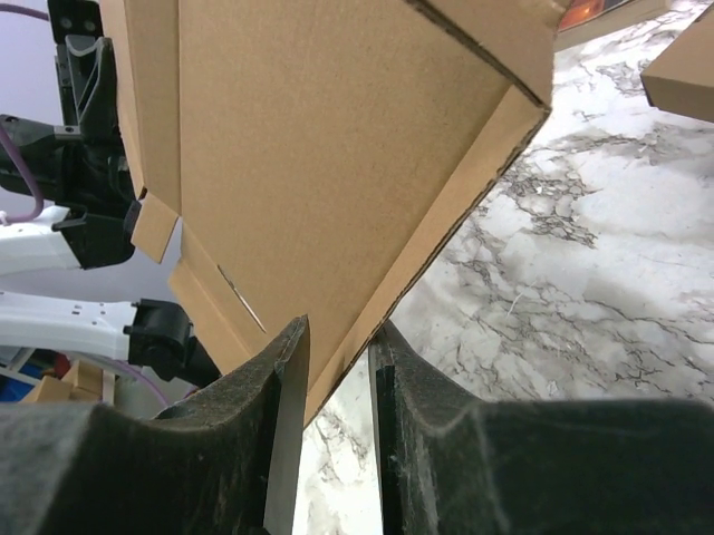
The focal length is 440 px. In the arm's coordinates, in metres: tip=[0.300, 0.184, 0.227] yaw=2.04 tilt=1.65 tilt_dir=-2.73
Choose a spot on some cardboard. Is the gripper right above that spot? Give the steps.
Cardboard: at (677, 80)
Going straight down, the gripper lands at: (575, 486)
Gap right in the picture ≈ 0.161 m
Gap up in the picture ≈ 0.162 m
Picture right, in the arm's axes = (cos(yaw), sin(yaw)) = (cos(2.04), sin(2.04)) = (-0.452, 0.892)
Picture up, in the arm's axes = (-sin(yaw), cos(yaw)) = (-0.892, -0.452)
Move = gap right · picture right + gap up · picture up = 0.161 · (-0.452, 0.892) + 0.162 · (-0.892, -0.452) = (-0.217, 0.070) m
New position = tip + move = (0.300, 0.184) + (-0.217, 0.070) = (0.083, 0.254) m
Length of the move = √((-0.217)² + 0.070²) = 0.228 m
Lined up (within 0.02 m)? 0.228 ≥ 0.02, so no
